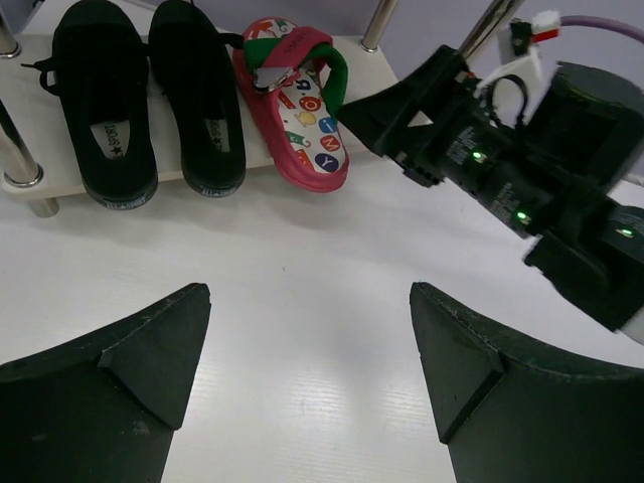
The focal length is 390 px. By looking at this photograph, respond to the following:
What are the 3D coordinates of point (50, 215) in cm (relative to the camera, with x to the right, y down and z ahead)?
(-29.1, -3.3, 41.4)

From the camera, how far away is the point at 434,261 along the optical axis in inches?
21.71

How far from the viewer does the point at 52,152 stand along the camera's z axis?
1.239ft

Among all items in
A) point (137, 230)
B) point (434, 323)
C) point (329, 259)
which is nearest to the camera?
point (434, 323)

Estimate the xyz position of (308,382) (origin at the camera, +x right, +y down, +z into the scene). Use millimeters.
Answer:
(-18, 147, 427)

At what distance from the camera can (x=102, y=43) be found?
0.389 metres

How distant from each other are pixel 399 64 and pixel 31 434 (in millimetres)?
697

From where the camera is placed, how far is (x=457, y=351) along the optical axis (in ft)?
0.334

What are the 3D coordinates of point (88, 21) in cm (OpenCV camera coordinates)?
(-24.2, -23.1, 39.8)

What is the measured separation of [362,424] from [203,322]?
0.337m

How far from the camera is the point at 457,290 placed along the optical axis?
542 mm

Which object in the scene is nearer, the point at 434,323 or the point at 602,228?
the point at 434,323

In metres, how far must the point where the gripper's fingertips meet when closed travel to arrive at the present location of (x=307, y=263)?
0.339

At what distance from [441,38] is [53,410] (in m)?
0.679

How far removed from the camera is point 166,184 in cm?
47.3

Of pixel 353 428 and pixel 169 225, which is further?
pixel 169 225

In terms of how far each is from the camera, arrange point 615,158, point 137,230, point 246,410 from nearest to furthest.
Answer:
point 615,158, point 246,410, point 137,230

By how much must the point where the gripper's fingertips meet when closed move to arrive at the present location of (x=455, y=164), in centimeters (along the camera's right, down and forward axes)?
(11.3, -8.4, 17.3)

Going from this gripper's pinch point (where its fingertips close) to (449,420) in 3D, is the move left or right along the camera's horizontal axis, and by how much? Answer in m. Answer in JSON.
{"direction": "right", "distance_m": 0.041}

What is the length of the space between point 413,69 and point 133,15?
17.15 inches

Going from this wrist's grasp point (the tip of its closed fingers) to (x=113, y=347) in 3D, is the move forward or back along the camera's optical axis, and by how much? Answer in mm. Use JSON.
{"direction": "back", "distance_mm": 64}

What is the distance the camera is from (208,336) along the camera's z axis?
416 millimetres

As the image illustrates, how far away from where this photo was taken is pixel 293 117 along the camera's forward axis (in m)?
0.447

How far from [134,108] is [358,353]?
1.137 ft

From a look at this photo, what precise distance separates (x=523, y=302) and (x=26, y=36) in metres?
0.703

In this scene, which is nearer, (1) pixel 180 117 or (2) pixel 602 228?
(2) pixel 602 228

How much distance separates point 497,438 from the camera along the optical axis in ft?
0.259
